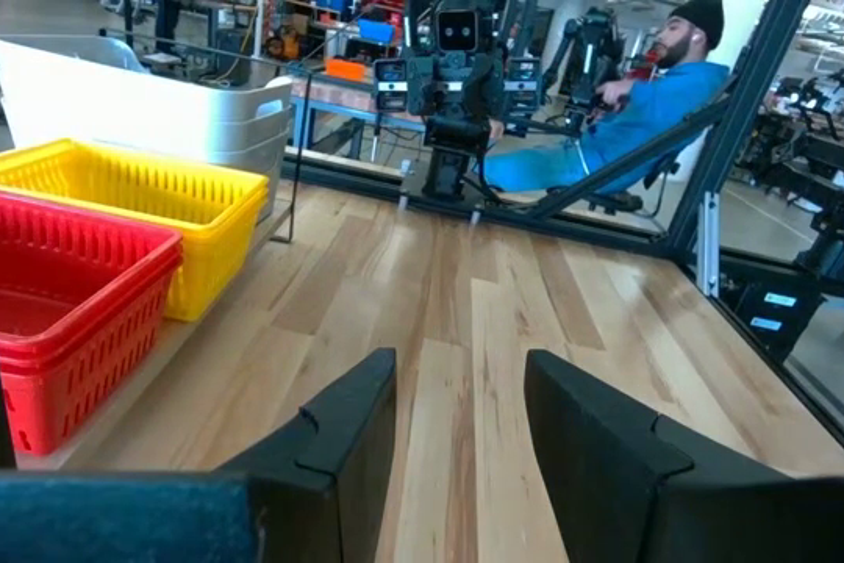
tool tip to the yellow basket at pixel (x=196, y=197) along axis: 0.279 meters.
the yellow basket at pixel (x=196, y=197) left-right offset from the jaws: 0.182 meters left.
remaining fingertip advance to the red basket at pixel (x=78, y=266): 0.167 meters.
hand lateral shift for the red basket at pixel (x=78, y=266): 0.201 meters left.
